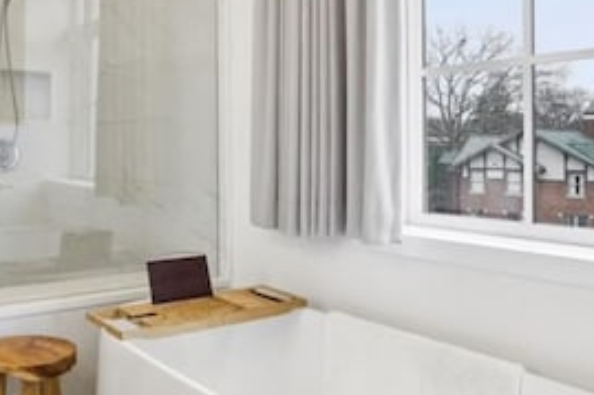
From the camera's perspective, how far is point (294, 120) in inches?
81.5

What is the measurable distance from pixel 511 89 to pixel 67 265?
1505 millimetres

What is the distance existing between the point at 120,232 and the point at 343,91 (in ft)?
3.31

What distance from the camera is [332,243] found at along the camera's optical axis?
218cm

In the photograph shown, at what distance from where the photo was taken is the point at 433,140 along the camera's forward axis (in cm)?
213

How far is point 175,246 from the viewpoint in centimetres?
255

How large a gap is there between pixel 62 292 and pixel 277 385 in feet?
2.46

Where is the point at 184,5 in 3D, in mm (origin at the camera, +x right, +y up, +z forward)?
(-432, 741, 2505)

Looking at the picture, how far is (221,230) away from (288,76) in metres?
0.75

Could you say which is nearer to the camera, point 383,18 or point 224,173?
point 383,18

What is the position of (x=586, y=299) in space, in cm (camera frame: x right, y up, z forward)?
(60, -21, 166)

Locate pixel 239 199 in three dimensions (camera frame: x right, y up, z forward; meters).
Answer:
(-0.22, 0.00, 2.48)

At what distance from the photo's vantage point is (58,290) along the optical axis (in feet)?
7.19

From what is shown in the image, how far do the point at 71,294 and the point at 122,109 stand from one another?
28.2 inches

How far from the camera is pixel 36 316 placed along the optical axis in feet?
6.71

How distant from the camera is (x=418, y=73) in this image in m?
2.11

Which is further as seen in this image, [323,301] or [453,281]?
[323,301]

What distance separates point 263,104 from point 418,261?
67 centimetres

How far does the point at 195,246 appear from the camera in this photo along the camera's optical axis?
257cm

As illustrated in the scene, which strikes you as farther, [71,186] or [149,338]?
[71,186]

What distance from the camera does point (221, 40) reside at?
2.47m
